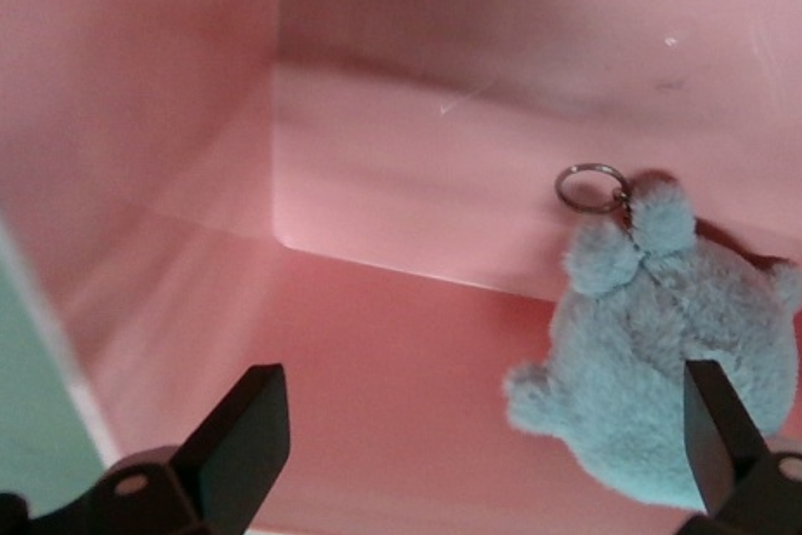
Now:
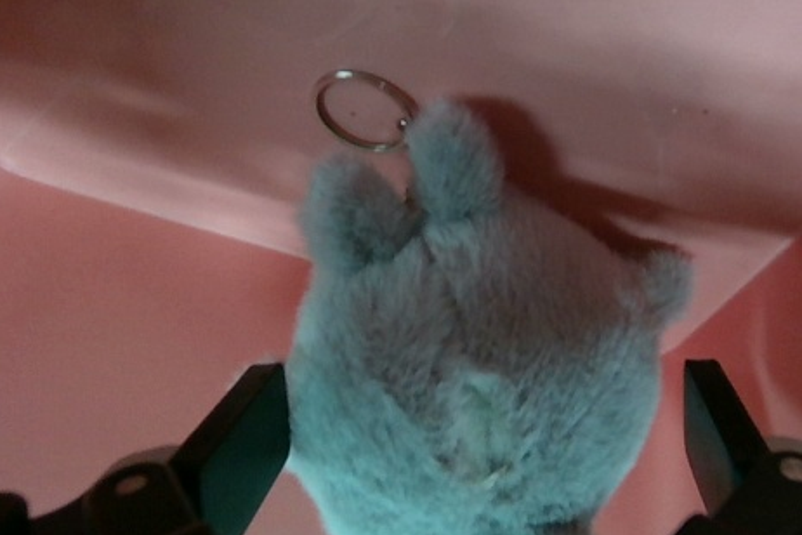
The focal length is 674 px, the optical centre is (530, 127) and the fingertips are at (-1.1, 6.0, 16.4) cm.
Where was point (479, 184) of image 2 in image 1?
[684, 232]
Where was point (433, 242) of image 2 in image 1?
[655, 271]
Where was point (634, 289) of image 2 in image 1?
[773, 290]
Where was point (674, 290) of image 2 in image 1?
[792, 290]
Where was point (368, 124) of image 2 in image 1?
[592, 195]
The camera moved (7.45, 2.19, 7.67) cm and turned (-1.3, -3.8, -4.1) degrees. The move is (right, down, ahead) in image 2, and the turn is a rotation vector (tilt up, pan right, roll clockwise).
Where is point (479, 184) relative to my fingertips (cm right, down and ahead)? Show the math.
Same point in image 1: (684, 232)
Lens distortion: small
Without the rotation = (684, 232) rotated by (1.3, 3.8, 4.1) degrees = (724, 231)
Shift in x = 724 - 479 = 245 px
Pixels from centre = 724 - 530 = 194 px
Depth = (focal length · move right - pixels from centre · move ahead) / shift = (674 · 7.45 - 194 · 7.67) / 245 = (5021.3 - 1487.98) / 245 = 3533.32 / 245 = 14.4 cm
Right of the camera = (x - centre x) · depth / focal length = (479 - 530) · 14.4 / 674 = -1.1 cm
Down from the camera = (y - centre y) · depth / focal length = (184 - 127) · 14.4 / 674 = 1.2 cm
From the fingertips = (right, down, depth) - fingertips = (-1.1, 1.2, 14.4) - (-1.1, 6.0, 16.4) = (0.0, -4.8, -2.0) cm
Between the fingers? no
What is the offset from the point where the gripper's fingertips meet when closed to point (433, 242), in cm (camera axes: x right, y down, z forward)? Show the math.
Same point in image 1: (655, 271)
Lens distortion: small
Without the rotation = (655, 271) rotated by (1.3, 3.8, 4.1) degrees = (691, 267)
Shift in x = 691 - 433 = 258 px
Pixels from centre = 691 - 530 = 161 px
Depth = (focal length · move right - pixels from centre · move ahead) / shift = (674 · 7.45 - 161 · 7.67) / 258 = (5021.3 - 1234.87) / 258 = 3786.43 / 258 = 14.7 cm
Right of the camera = (x - centre x) · depth / focal length = (433 - 530) · 14.7 / 674 = -2.1 cm
Down from the camera = (y - centre y) · depth / focal length = (242 - 127) · 14.7 / 674 = 2.5 cm
From the fingertips = (right, down, depth) - fingertips = (-2.1, 2.5, 14.7) - (-1.1, 6.0, 16.4) = (-1.0, -3.5, -1.7) cm
Between the fingers? no
